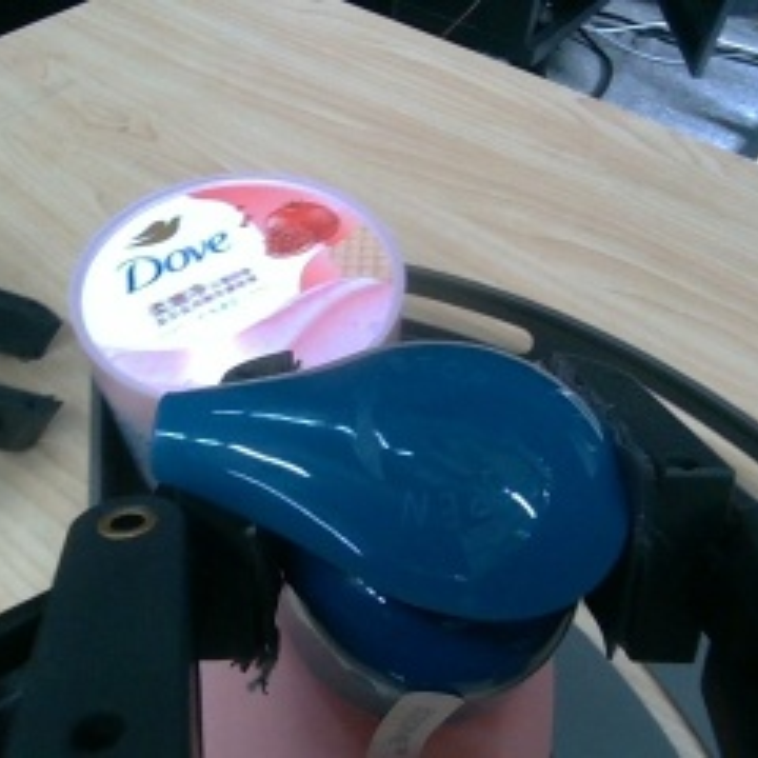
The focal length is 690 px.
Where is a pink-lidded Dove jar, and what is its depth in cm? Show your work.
Pixel: (244, 270)
Endpoints: (95, 363), (367, 216)
Apparent size = √((367 - 95)² + (363 - 216)²) = 309 px
Physical size ≈ 9.3 cm
Depth = focal length · physical size / apparent size = 690 · 9.3 / 309 = 20.8 cm
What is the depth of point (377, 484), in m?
0.075
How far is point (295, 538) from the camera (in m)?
0.076
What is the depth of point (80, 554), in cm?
6.7
